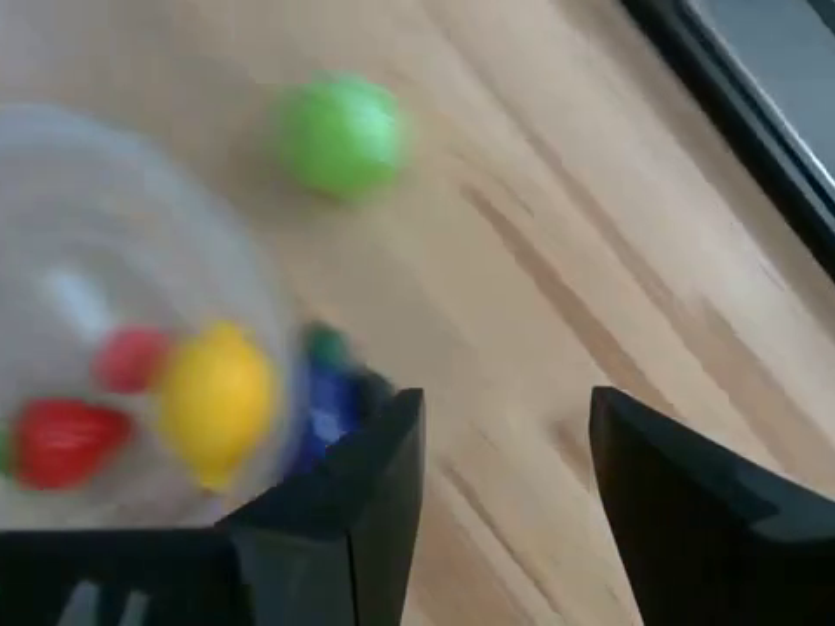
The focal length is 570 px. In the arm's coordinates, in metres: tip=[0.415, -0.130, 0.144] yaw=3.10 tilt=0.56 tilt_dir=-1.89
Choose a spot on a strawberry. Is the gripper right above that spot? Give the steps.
Strawberry: pixel (70, 433)
Spot straight below the gripper: (428, 416)
Gap right in the image ≈ -0.132 m
Gap up in the image ≈ -0.006 m
Image right, in the arm's axes = (cos(yaw), sin(yaw)) = (cos(3.10), sin(3.10)) = (-0.999, 0.042)
Image up, in the arm's axes = (-sin(yaw), cos(yaw)) = (-0.042, -0.999)
Move = gap right × image right + gap up × image up = -0.132 × (-0.999, 0.042) + (-0.006) × (-0.042, -0.999) = (0.132, 0.000) m
New position = tip + move = (0.415, -0.130) + (0.132, 0.000) = (0.547, -0.130) m
Distance to move = √(0.132² + 0.000²) = 0.132 m
Lined up (within 0.02 m)? 0.132 ≥ 0.02, so no
